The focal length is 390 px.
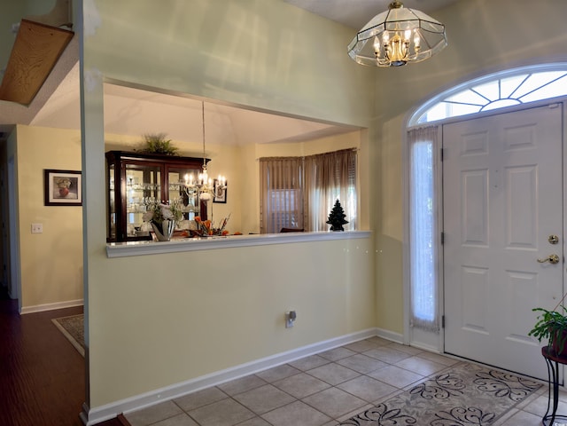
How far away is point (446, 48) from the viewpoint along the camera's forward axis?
11.9 feet

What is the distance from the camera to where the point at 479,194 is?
135 inches

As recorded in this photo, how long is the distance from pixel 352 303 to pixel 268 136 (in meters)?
3.13

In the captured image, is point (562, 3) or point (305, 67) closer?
point (562, 3)

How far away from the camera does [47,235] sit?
209 inches

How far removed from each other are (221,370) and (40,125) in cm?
417

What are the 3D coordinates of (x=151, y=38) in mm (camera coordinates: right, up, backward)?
(-932, 1233, -2762)

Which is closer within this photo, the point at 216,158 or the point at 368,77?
the point at 368,77

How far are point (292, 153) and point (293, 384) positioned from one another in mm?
3961

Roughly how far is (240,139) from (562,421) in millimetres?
5542

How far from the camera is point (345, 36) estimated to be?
13.3 ft

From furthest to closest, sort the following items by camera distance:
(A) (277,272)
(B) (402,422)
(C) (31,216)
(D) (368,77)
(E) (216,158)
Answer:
(E) (216,158)
(C) (31,216)
(D) (368,77)
(A) (277,272)
(B) (402,422)

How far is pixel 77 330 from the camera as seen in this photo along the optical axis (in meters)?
4.43

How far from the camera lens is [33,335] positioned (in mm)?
4281

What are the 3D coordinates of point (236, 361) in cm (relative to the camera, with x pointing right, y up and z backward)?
(-39, -123, -323)

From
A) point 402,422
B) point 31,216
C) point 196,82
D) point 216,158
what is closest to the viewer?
point 402,422

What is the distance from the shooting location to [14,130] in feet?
17.1

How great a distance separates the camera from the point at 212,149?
22.0ft

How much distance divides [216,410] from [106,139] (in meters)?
4.42

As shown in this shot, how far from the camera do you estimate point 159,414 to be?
8.66 feet

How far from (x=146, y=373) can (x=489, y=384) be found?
2.59 meters

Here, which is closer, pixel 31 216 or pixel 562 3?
pixel 562 3

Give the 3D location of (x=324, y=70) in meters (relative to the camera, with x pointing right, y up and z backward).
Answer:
(0.41, 1.41, -3.87)
